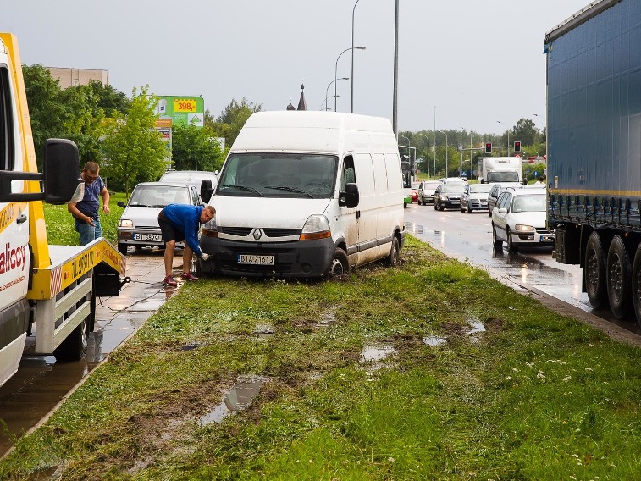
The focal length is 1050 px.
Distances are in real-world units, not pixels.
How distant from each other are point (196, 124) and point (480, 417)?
230 feet

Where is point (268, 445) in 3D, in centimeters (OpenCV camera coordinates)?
(-30, 119, 609)

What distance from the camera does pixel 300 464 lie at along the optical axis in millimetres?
5548

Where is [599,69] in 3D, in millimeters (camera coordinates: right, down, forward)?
(3437, -2099, 12854)

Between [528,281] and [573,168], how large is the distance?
13.5ft

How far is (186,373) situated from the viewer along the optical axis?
860 cm

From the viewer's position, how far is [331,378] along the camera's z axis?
8.15 meters

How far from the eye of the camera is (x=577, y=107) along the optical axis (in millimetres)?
14057

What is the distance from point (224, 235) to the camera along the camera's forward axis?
15294mm

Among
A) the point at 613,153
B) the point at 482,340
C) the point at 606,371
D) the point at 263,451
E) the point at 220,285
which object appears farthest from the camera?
the point at 220,285

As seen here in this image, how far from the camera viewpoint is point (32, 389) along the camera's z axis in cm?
830

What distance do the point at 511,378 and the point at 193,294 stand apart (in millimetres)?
6741

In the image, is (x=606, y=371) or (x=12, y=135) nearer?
(x=12, y=135)

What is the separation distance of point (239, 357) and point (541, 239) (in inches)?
626

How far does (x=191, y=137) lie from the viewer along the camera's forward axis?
67.6 metres

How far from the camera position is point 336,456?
577 cm

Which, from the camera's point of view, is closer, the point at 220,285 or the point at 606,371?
the point at 606,371

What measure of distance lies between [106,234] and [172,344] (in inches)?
648

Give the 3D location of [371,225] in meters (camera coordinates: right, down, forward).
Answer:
(0.86, -0.25, 17.73)

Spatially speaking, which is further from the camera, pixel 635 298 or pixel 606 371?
pixel 635 298

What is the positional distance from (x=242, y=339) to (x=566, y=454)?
529 centimetres

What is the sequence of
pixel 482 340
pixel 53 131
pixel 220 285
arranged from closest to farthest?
pixel 482 340
pixel 220 285
pixel 53 131

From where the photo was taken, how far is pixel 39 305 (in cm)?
738
